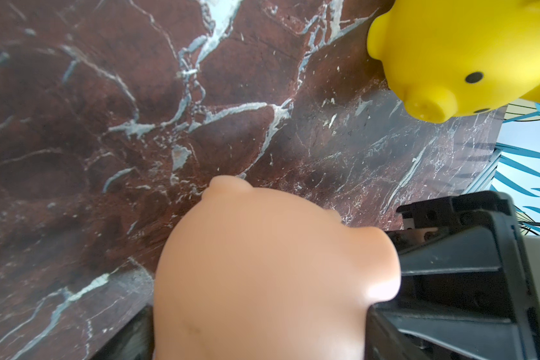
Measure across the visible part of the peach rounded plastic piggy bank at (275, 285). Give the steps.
True size: about 8.9 cm
Opposite edges: (156, 277), (395, 294)
Size in pixels = sqrt((395 - 156)^2 + (294 - 277)^2) = 240 px
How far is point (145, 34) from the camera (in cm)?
9.8
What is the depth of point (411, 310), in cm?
10.6
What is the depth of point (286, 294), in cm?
7.2
